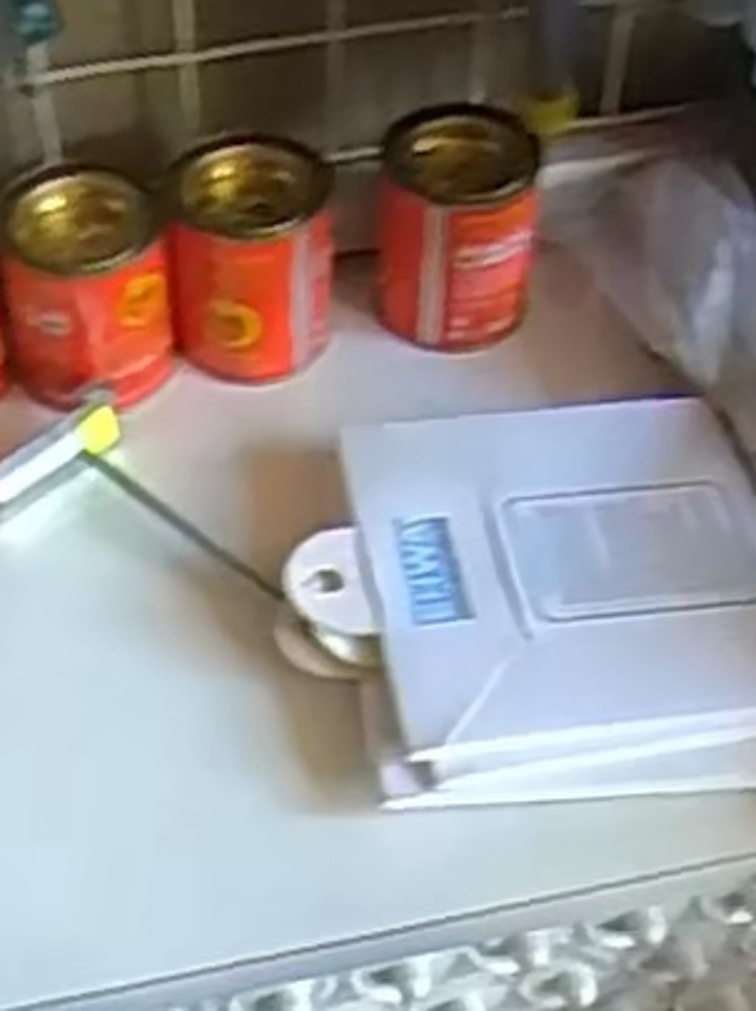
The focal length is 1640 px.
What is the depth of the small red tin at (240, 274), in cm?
57.1
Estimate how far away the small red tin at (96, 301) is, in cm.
56.4
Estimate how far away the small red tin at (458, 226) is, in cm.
58.0
